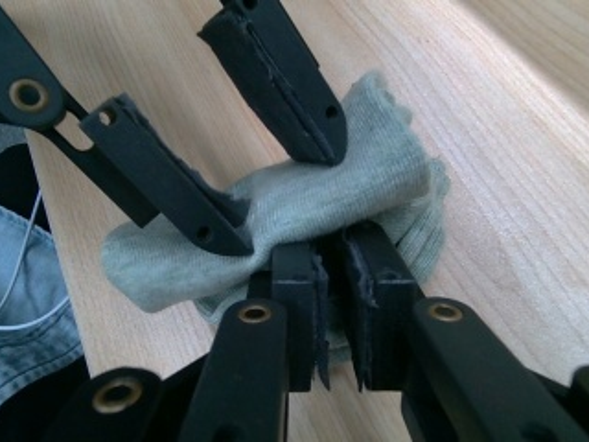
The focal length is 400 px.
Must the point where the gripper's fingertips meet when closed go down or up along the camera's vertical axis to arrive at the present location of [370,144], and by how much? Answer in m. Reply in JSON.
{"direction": "up", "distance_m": 0.021}

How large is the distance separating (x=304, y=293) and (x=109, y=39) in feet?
0.572

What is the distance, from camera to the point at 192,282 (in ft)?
0.301

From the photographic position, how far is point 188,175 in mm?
79

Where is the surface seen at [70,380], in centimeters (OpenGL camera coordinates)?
(-11.0, -7.8, -19.4)

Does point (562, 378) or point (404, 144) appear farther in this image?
point (562, 378)

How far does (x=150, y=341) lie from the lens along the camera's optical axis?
0.403 feet

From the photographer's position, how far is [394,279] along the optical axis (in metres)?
0.062

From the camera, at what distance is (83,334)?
127 millimetres

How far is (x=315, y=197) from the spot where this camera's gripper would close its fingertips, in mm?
38

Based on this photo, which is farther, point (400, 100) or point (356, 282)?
point (400, 100)

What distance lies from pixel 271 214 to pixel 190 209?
17 millimetres

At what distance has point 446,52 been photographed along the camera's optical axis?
14.4 centimetres

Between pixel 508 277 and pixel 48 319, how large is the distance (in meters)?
0.222

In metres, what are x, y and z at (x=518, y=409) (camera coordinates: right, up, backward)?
(0.023, -0.020, -0.041)

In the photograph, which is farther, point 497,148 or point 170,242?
point 497,148

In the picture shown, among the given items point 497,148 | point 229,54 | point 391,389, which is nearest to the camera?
point 391,389

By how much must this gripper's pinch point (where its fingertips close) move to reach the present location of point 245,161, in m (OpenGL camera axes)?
(-0.025, 0.028, -0.030)

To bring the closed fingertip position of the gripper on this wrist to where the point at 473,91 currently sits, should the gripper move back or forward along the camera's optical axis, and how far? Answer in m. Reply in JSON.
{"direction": "forward", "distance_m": 0.023}

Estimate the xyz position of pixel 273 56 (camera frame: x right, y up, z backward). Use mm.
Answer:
(-4, 34, -81)

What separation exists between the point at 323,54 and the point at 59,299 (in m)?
0.191

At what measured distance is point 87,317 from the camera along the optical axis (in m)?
0.129

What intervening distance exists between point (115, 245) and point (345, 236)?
0.057m

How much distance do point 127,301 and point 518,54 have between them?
6.14 inches

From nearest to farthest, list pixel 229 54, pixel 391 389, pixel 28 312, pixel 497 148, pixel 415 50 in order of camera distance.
pixel 391 389 → pixel 229 54 → pixel 497 148 → pixel 415 50 → pixel 28 312

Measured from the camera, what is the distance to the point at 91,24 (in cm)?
18.7

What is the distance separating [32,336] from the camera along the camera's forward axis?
20.5 cm
